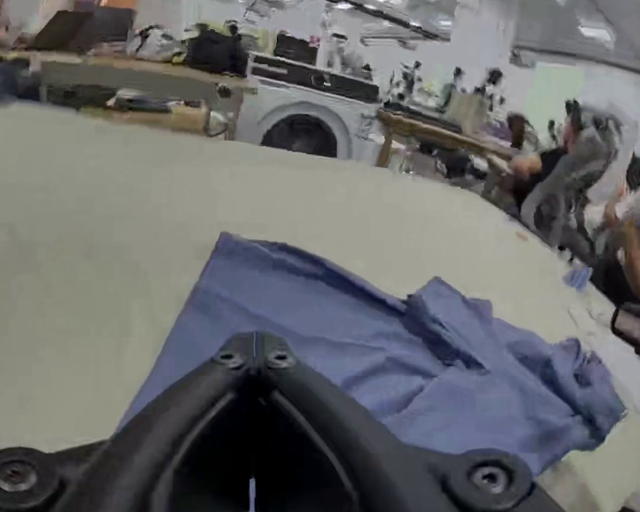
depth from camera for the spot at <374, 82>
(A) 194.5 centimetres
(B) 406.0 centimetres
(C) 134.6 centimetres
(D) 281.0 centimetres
C
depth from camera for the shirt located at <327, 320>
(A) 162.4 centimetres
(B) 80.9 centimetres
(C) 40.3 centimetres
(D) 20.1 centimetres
C
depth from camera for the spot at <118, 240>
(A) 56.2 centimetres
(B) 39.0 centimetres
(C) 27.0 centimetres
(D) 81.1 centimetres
B
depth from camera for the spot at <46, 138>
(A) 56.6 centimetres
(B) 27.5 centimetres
A
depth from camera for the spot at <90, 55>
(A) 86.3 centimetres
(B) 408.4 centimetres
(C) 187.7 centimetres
A
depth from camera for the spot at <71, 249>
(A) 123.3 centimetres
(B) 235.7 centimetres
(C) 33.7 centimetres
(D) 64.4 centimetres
C
